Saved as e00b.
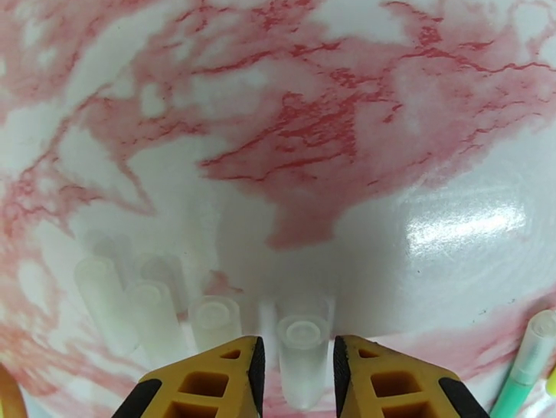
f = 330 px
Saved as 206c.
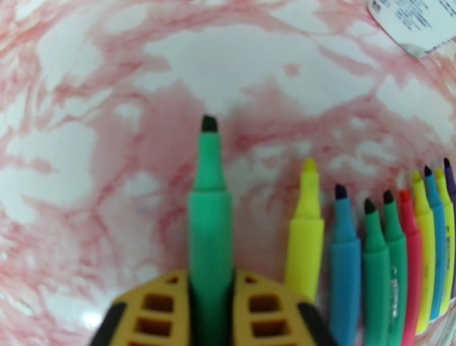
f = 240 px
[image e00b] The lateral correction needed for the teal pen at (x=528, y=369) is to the right.
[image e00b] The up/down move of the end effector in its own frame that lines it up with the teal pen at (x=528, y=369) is one inch down.
